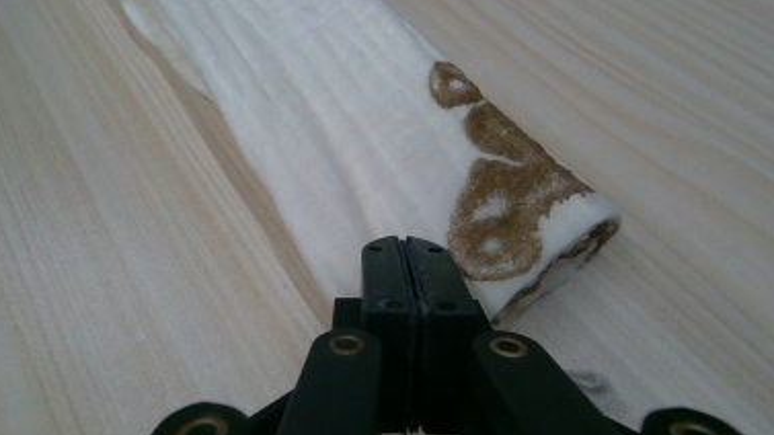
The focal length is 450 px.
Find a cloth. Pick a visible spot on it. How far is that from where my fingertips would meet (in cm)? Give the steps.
Where the fingertips would meet: pixel (391, 265), depth: about 11.2 cm
Cloth: pixel (384, 154), depth: about 12.4 cm
Forward = object depth - fingertip depth = 12.4 - 11.2 = 1.2 cm
Right of the fingertips: about -0.1 cm
Down from the fingertips: about -3.0 cm
Straight-line distance = sqrt(forward^2 + right^2 + down^2) = sqrt(1.2^2 + (-0.1)^2 + (-3.0)^2) = 3.2 cm
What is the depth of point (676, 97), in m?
0.14
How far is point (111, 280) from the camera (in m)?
0.13
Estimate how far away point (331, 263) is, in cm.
11.2
